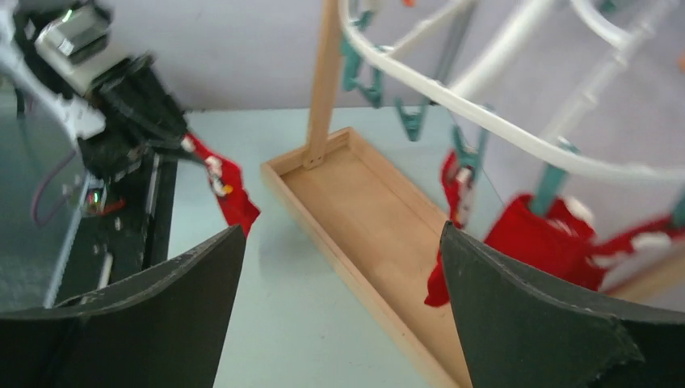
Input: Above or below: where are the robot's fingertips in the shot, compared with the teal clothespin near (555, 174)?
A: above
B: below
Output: B
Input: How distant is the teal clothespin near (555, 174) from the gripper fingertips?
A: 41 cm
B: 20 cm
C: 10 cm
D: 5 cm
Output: B
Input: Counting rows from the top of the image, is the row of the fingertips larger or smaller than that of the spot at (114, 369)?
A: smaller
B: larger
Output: A
